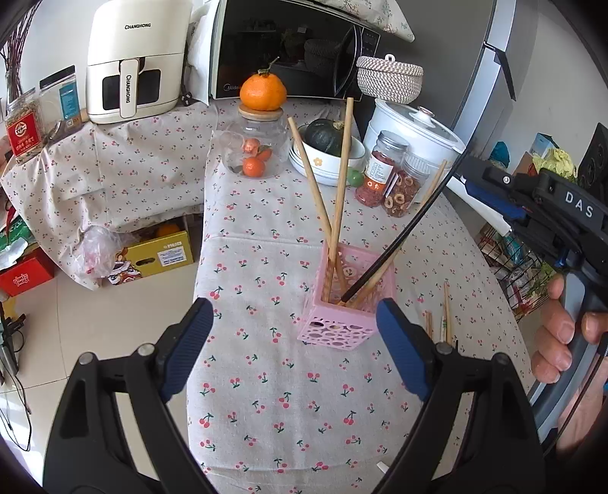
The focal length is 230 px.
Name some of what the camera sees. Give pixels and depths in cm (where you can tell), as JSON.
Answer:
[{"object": "pink perforated basket", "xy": [344, 323], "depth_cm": 20.4}, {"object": "squash", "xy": [328, 148], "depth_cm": 42.1}, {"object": "glass jar", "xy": [258, 152]}, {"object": "black chopstick", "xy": [409, 226], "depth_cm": 21.1}]

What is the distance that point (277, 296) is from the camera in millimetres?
286

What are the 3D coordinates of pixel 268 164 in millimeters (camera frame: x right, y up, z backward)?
(-53, 156, -472)

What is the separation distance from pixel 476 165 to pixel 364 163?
0.314m

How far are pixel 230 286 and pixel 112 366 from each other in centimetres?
22.3

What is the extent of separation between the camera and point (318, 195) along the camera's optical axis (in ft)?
0.635

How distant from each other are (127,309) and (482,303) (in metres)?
0.837

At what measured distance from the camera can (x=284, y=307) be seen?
0.278 metres

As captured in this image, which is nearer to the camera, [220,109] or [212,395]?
[212,395]

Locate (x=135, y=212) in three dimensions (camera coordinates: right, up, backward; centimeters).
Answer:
(-36.1, 6.0, -44.5)

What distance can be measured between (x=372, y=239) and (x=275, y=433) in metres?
0.327

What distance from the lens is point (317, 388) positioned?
8.48 inches

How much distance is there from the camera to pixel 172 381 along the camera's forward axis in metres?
0.062

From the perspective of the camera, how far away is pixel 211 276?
284 millimetres

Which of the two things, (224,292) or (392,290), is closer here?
(392,290)

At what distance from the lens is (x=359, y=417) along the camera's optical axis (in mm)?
195

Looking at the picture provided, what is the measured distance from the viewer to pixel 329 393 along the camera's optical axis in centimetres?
21.3

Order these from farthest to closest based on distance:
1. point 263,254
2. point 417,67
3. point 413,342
1. point 417,67
2. point 263,254
3. point 413,342
